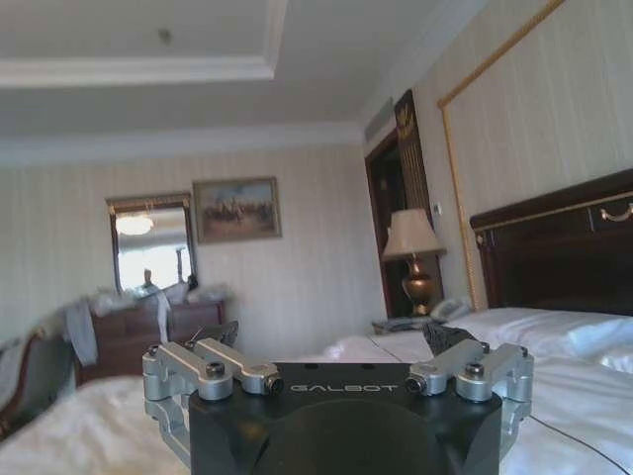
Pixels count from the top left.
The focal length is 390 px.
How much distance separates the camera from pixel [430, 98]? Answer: 2670 millimetres
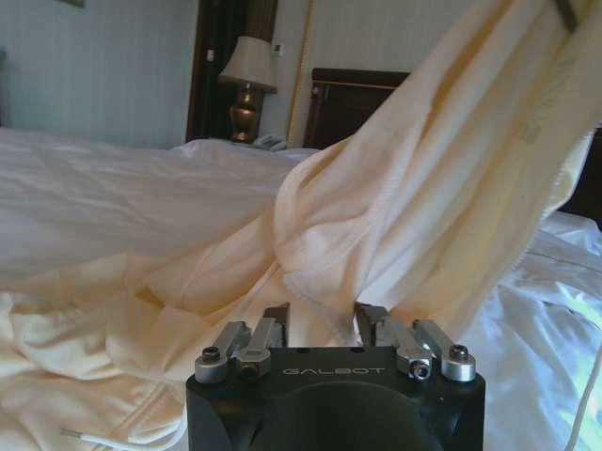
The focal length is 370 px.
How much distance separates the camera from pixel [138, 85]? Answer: 3390 millimetres
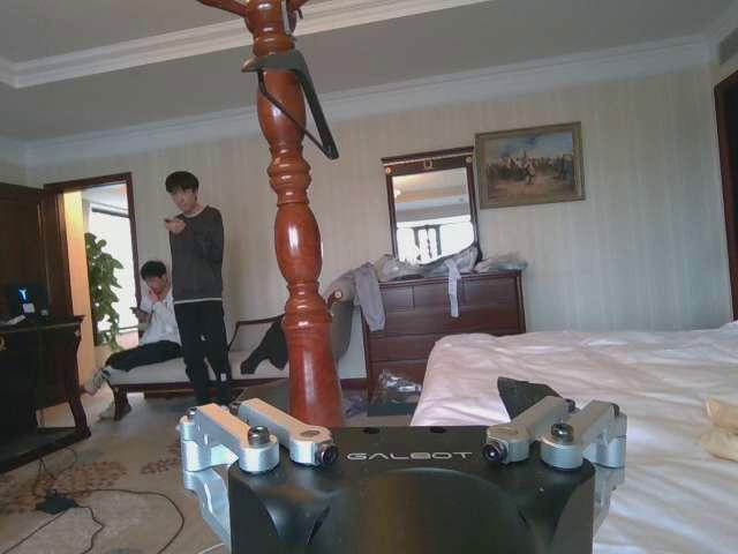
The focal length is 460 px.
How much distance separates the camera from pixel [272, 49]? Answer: 746 millimetres
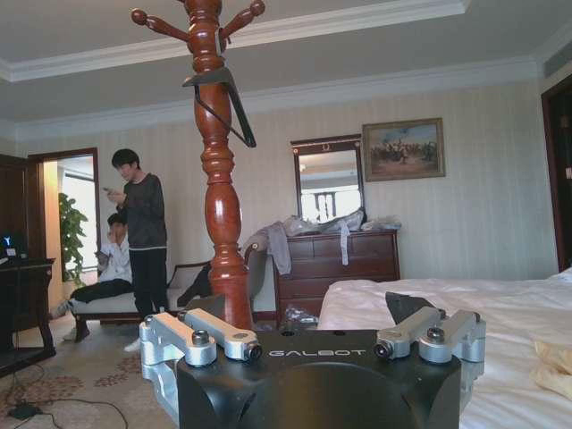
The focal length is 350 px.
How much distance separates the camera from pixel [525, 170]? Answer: 3498 millimetres
